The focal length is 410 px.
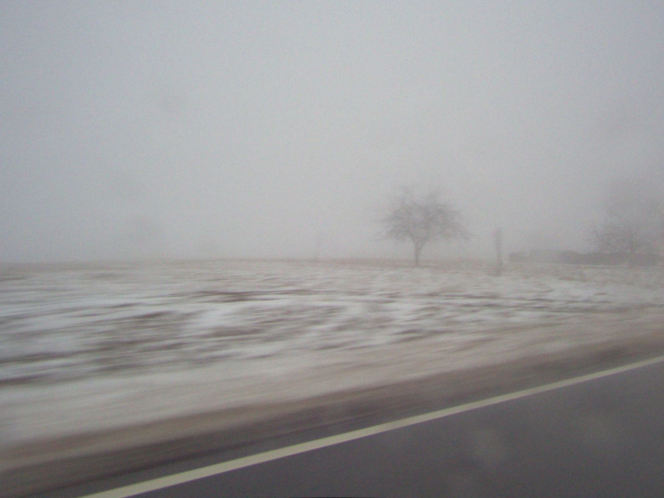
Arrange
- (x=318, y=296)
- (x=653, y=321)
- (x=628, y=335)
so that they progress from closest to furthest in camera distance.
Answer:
(x=628, y=335), (x=653, y=321), (x=318, y=296)

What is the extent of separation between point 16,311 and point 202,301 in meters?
3.92

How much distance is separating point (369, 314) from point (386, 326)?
41.8 inches

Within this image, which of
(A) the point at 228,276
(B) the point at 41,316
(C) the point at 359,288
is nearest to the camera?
(B) the point at 41,316

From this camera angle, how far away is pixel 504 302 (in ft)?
39.9

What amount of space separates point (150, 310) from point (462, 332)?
658 centimetres

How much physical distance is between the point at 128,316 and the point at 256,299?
12.3 ft

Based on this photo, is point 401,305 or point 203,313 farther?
point 401,305

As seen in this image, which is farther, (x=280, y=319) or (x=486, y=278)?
(x=486, y=278)

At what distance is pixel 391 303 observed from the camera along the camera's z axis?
11.1 metres

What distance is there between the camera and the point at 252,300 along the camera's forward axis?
1125 cm

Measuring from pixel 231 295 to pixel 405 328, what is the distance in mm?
5990

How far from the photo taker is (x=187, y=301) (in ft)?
35.7

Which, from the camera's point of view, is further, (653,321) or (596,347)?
(653,321)

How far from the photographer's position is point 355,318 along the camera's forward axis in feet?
28.4

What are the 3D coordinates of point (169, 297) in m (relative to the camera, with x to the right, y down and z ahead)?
(-4.67, 1.35, 11.76)

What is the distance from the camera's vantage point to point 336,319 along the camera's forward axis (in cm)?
857

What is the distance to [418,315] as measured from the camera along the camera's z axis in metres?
9.25

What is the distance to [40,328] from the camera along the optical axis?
23.8 ft

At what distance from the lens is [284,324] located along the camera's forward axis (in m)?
8.22

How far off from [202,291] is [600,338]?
10.7 m

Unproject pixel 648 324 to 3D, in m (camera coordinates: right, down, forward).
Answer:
(6.58, 1.51, 8.40)

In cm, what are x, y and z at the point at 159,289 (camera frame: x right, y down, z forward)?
(-567, 127, 1355)
